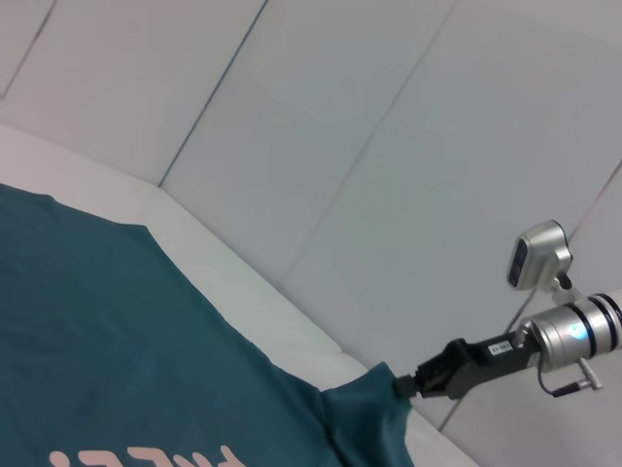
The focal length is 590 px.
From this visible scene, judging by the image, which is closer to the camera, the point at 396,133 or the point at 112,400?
the point at 112,400

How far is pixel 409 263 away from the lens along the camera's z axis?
3.212 feet

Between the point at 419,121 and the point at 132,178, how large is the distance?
57.8cm

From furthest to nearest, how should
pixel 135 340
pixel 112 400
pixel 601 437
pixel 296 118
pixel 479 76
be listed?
pixel 296 118 → pixel 479 76 → pixel 601 437 → pixel 135 340 → pixel 112 400

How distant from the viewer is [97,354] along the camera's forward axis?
1.637ft

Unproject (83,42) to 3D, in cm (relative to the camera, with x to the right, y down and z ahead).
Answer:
(-37.3, -32.9, 100.7)

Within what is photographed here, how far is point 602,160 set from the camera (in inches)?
33.75

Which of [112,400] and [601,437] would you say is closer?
[112,400]

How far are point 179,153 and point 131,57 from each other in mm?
242

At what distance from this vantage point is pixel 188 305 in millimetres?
724

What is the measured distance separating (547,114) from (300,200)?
443 mm

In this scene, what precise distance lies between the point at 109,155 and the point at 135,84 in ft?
0.484

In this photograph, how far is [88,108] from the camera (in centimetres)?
107.5

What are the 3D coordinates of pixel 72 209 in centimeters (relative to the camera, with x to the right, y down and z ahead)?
(-30.6, -3.7, 78.5)

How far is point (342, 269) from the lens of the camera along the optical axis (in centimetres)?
104.2

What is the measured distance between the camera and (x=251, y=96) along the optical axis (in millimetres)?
1196

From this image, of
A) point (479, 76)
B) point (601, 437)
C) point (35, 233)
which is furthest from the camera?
point (479, 76)

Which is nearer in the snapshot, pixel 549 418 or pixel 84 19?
pixel 549 418

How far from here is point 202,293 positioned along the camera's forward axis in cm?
81.3

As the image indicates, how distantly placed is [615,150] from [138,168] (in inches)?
34.08

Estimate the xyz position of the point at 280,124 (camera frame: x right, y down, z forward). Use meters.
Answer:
(-0.048, -0.221, 1.154)

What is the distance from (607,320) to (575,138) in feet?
1.312

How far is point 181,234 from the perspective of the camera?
103.2cm
